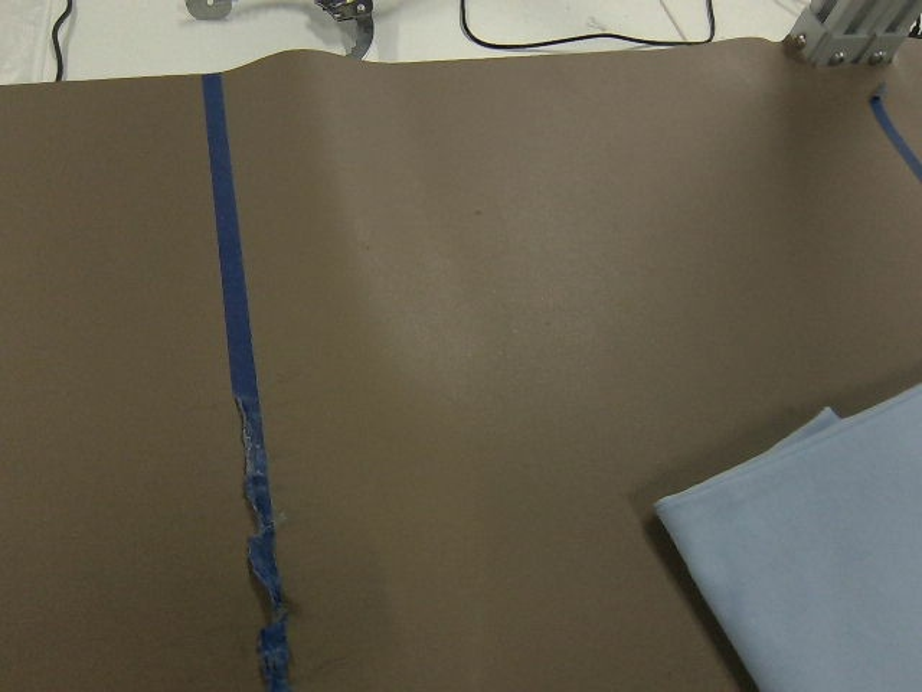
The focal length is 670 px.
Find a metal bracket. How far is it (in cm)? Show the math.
Location: (837, 32)
Endpoints: (791, 33), (908, 33)
Span in the image = 908 − 791 = 117 px
True span ≈ 7.1 cm
Depth = focal length × true span ÷ span in the image = 670 × 7.1 ÷ 117 = 40.7 cm
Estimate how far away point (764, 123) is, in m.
0.40
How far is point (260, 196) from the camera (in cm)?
32.4
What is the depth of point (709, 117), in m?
0.40
